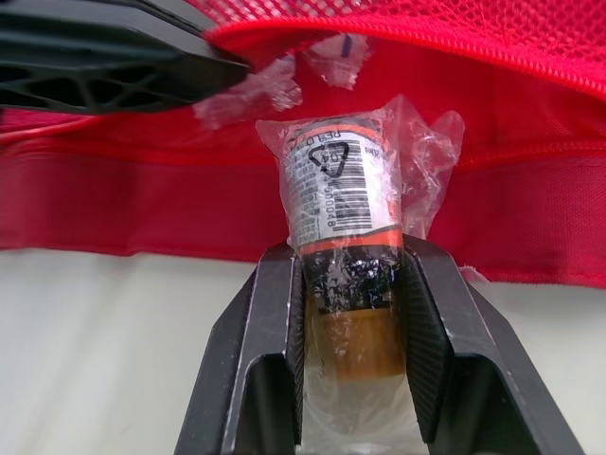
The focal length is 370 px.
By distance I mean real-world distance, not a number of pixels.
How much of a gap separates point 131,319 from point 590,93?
0.474 ft

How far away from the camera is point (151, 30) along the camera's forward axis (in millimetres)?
87

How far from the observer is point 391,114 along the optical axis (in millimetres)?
99

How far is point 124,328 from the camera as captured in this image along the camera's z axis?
121mm

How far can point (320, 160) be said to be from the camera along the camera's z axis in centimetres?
8.5

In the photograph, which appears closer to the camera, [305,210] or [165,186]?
[305,210]

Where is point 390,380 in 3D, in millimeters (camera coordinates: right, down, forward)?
(18, 33, 78)

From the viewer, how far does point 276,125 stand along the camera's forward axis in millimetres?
98

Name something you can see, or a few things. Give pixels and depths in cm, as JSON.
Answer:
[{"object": "wrapped bottle", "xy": [332, 203], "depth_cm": 8.2}]

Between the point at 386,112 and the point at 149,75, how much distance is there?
0.06m

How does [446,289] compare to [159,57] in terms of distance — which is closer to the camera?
[446,289]

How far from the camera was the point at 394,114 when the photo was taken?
101 millimetres

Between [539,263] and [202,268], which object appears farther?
[202,268]

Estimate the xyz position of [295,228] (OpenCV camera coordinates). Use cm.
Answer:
(-0.2, 0.1, 8.6)

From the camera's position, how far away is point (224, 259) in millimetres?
122

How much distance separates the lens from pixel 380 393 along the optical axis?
0.08 m

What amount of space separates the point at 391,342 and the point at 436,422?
17 mm

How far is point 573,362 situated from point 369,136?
74 millimetres
